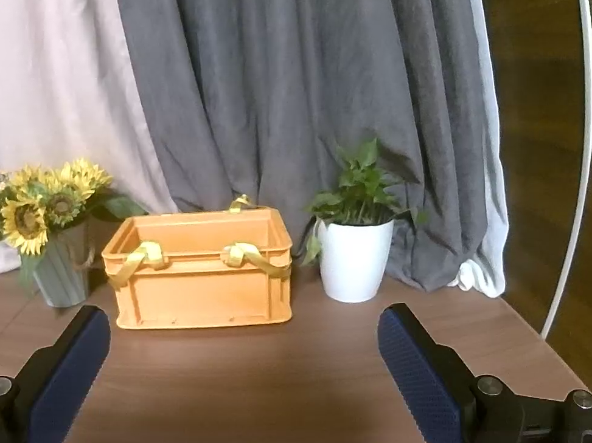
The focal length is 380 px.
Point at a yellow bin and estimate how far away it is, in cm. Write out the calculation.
Location: (188, 268)
Edges: (106, 273), (290, 259)
Size in the image = √((290 - 106)² + (273 - 259)²) = 185 px
Actual size ≈ 28.3 cm
Distance = focal length · actual size / size in the image = 380 · 28.3 / 185 = 58.1 cm
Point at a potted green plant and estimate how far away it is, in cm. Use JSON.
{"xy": [350, 238], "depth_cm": 59.3}
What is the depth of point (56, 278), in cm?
62.7
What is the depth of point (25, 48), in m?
0.633
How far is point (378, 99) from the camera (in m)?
0.622
